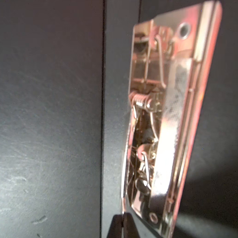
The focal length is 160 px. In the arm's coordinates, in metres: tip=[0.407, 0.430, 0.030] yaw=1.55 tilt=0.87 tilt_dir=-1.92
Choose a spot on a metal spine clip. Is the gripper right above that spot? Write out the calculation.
Metal spine clip: at (169, 115)
Spot straight below the gripper: (131, 213)
Error right in the image ≈ 0.023 m
Error up in the image ≈ 0.061 m
Image right, in the arm's axes = (cos(yaw), sin(yaw)) = (cos(1.55), sin(1.55)) = (0.021, 1.000)
Image up, in the arm's axes = (-sin(yaw), cos(yaw)) = (-1.000, 0.021)
Move = error right * image right + error up * image up = 0.023 * (0.021, 1.000) + 0.061 * (-1.000, 0.021) = (-0.061, 0.024) m
New position = tip + move = (0.407, 0.430) + (-0.061, 0.024) = (0.346, 0.454) m
Length of the move = sqrt((-0.061)^2 + 0.024^2) = 0.066 m
Lined up (within 0.02 m)? 0.066 >= 0.02, so no
